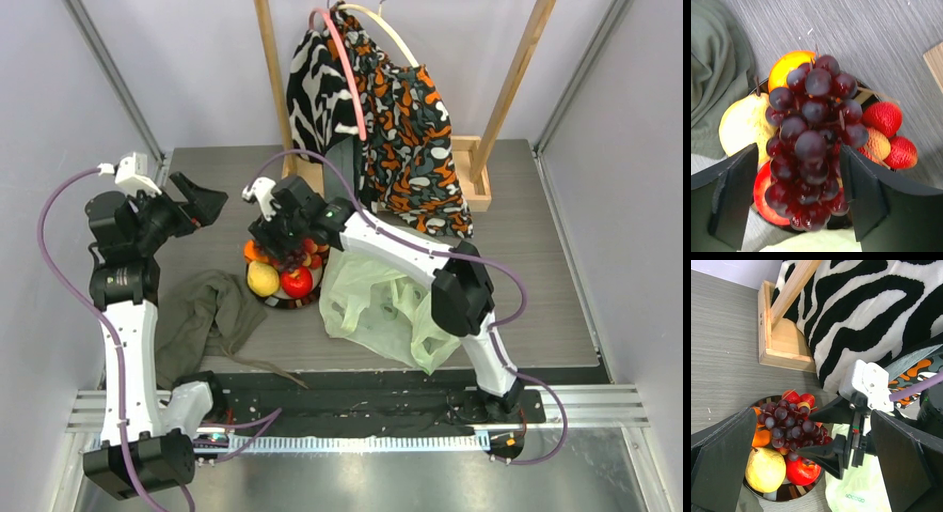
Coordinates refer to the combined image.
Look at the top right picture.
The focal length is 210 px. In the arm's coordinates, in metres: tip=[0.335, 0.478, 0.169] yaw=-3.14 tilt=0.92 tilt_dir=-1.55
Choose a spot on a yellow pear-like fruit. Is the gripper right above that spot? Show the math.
Yellow pear-like fruit: at (741, 126)
Where the gripper would land: (799, 150)
Error right in the picture ≈ -0.060 m
Error up in the picture ≈ 0.019 m
Picture right, in the arm's axes = (cos(yaw), sin(yaw)) = (cos(-3.14), sin(-3.14)) = (-1.000, -0.002)
Picture up, in the arm's axes = (-sin(yaw), cos(yaw)) = (0.002, -1.000)
Move = error right × picture right + error up × picture up = -0.060 × (-1.000, -0.002) + 0.019 × (0.002, -1.000) = (0.060, -0.019) m
Goal = tip + move = (0.335, 0.478) + (0.060, -0.019) = (0.395, 0.459) m
Distance to move = √(0.060² + (-0.019)²) = 0.063 m
Lined up (within 0.02 m)? 0.063 ≥ 0.02, so no
